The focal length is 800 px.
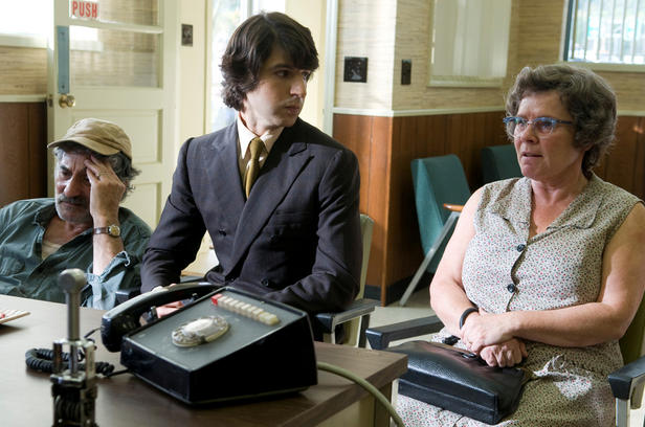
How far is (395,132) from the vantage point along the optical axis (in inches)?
176

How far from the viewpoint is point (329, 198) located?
6.63 ft

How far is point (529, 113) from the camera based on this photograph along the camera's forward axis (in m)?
2.06

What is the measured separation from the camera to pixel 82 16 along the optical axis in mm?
3811

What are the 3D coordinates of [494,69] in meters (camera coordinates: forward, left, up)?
(5.78, -1.24, 1.04)

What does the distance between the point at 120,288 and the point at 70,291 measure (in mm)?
1402

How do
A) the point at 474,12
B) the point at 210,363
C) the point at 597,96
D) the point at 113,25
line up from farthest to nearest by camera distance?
the point at 474,12 > the point at 113,25 > the point at 597,96 > the point at 210,363

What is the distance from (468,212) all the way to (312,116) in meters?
4.69

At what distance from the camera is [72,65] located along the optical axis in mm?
3824

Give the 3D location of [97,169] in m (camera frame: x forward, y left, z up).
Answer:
(2.39, 0.67, 0.13)

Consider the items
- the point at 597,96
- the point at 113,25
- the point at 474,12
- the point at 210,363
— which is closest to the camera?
the point at 210,363

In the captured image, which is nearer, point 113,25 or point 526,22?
point 113,25

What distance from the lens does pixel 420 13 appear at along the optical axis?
4.67 meters

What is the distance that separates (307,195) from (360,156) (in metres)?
2.60

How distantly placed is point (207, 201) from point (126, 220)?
17.7 inches

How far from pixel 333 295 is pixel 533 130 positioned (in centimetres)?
66

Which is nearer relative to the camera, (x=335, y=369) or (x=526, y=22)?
(x=335, y=369)

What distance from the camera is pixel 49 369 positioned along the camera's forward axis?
1138 mm

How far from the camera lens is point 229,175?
211cm

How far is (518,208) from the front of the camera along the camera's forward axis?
209cm

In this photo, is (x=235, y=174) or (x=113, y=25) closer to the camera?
(x=235, y=174)

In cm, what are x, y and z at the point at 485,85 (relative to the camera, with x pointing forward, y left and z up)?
(566, -115, 90)

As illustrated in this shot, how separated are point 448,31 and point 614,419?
11.6 ft
